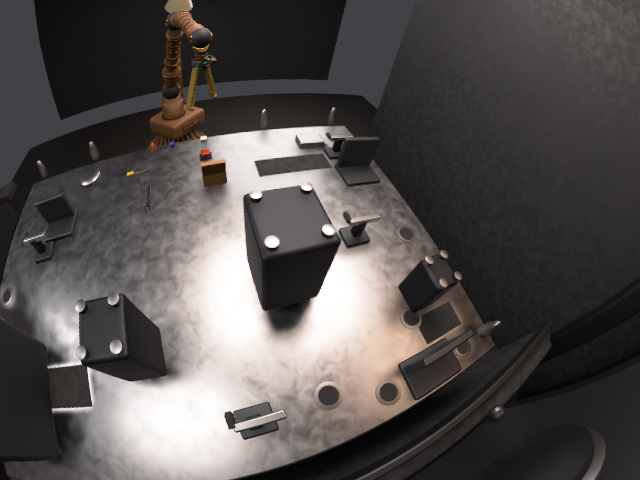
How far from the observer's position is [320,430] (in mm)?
688

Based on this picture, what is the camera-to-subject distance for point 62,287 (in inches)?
28.69

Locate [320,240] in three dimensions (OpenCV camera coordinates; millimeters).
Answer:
(1, 1, 682)

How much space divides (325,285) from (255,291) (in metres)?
0.270

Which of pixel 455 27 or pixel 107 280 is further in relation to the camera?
pixel 455 27

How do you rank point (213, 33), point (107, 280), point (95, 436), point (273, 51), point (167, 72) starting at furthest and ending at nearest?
1. point (273, 51)
2. point (213, 33)
3. point (167, 72)
4. point (107, 280)
5. point (95, 436)

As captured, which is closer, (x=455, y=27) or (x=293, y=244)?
(x=293, y=244)

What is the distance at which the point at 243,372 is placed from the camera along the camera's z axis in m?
0.759

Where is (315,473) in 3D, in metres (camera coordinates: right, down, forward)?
(-0.019, 0.978, 0.798)

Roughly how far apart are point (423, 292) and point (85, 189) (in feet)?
5.781

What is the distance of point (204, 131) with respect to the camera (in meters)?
2.836

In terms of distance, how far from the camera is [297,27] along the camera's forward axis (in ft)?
11.328

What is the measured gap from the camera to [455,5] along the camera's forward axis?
1348 mm

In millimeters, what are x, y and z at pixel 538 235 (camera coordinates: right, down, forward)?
(1524, -31, 1396)

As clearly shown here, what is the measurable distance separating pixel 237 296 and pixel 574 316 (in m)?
2.086

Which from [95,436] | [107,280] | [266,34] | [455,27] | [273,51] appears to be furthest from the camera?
[273,51]

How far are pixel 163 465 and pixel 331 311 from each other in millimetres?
823

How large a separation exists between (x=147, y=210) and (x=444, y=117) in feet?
7.476

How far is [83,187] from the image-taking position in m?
1.044

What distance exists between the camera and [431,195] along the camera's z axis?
2330mm

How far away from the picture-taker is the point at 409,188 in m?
2.594

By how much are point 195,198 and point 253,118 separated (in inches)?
97.98

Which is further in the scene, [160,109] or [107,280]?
[160,109]
